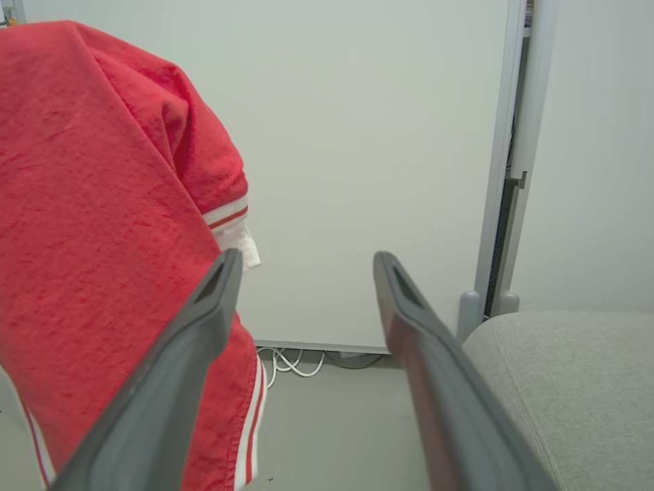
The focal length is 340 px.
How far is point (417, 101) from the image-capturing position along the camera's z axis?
2.084 ft

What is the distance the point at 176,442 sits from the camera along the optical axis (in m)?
0.064

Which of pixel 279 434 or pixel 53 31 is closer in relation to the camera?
pixel 53 31

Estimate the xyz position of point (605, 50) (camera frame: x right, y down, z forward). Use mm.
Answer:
(481, -336, 570)

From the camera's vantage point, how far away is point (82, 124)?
144 millimetres

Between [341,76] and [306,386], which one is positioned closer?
[341,76]

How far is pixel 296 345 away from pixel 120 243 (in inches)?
29.86

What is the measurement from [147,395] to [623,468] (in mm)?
356

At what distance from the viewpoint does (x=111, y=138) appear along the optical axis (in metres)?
0.148

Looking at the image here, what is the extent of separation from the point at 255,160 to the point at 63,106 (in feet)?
1.903

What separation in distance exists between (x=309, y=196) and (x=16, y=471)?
2.669ft

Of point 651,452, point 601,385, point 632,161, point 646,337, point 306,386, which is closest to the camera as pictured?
point 651,452

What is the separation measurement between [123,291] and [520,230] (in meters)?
0.741

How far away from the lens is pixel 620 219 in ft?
2.195

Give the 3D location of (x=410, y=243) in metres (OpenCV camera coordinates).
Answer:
(0.180, -0.004, 0.738)

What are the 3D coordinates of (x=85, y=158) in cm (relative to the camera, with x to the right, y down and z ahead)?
(-11.1, -4.0, 14.6)

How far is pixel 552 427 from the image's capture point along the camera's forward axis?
1.007ft

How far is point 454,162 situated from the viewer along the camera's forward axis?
668 millimetres

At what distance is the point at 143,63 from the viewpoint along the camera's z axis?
164mm

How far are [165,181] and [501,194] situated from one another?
0.679 meters

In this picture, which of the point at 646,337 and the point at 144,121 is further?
the point at 646,337

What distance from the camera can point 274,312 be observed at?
83.9cm

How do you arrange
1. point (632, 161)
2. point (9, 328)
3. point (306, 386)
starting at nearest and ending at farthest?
point (9, 328)
point (632, 161)
point (306, 386)
